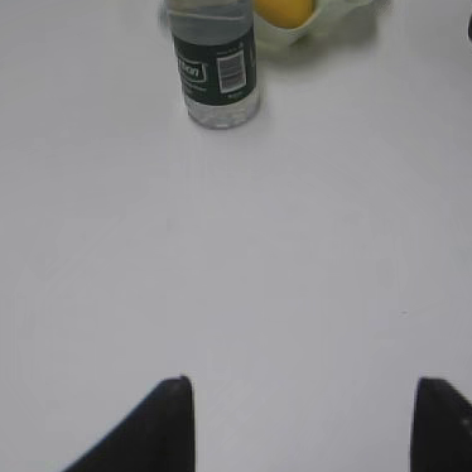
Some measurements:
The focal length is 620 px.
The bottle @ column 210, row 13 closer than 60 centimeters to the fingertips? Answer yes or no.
yes
